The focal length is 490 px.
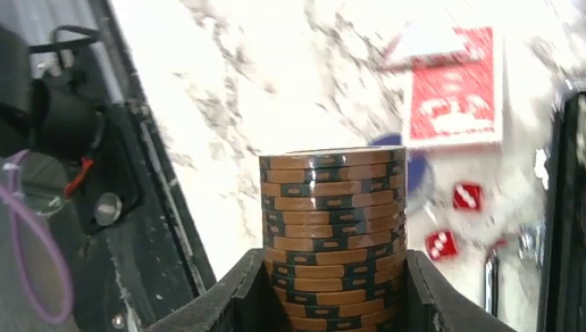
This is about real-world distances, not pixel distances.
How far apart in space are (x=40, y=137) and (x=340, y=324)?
0.40 meters

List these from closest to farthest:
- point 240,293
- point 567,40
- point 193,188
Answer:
point 240,293
point 567,40
point 193,188

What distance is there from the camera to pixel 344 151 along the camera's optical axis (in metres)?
0.12

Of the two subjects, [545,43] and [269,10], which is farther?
[269,10]

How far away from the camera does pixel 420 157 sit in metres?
0.33

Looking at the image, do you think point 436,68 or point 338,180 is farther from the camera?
point 436,68

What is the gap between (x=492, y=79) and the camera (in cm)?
30.6

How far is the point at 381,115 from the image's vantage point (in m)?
0.36

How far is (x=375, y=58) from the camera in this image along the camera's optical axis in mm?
378

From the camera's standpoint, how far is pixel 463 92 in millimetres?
311

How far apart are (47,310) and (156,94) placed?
0.737 feet

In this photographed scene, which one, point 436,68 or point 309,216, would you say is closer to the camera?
point 309,216

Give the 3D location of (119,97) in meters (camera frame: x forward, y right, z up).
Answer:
(0.504, -0.164, 0.065)

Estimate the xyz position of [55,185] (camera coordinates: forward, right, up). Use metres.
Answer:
(0.517, -0.231, -0.021)

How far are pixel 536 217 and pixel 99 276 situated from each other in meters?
0.37

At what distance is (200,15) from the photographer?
0.48 m

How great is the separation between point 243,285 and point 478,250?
0.23m

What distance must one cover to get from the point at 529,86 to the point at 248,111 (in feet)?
0.73

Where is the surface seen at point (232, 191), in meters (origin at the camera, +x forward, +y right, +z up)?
(0.415, -0.048, -0.022)

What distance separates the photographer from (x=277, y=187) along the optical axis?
12.2 centimetres

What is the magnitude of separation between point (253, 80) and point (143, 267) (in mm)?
186

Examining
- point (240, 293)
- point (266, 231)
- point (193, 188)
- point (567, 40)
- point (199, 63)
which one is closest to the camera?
point (240, 293)

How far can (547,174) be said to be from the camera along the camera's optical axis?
0.27 m
